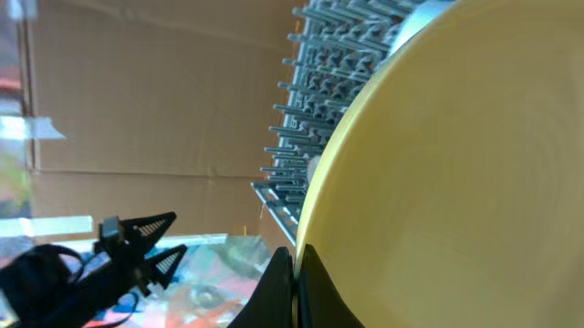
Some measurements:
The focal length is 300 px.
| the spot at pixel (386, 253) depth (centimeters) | 11.8 |
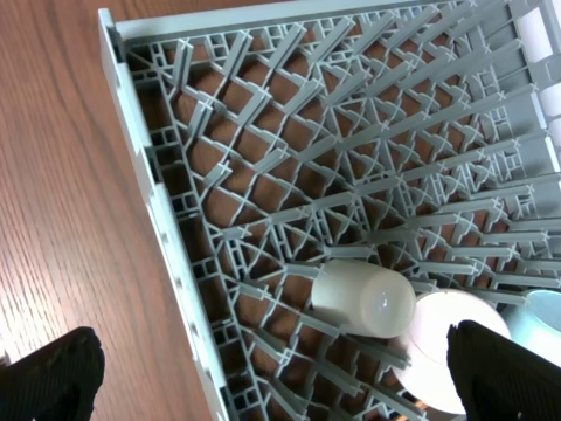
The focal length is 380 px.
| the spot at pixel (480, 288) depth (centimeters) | 48.9 |
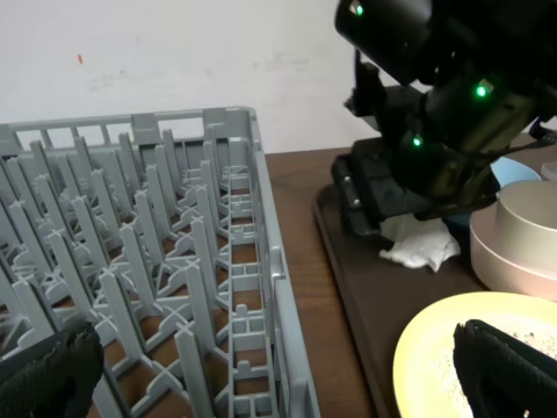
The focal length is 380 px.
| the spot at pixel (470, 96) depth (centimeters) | 19.8 |
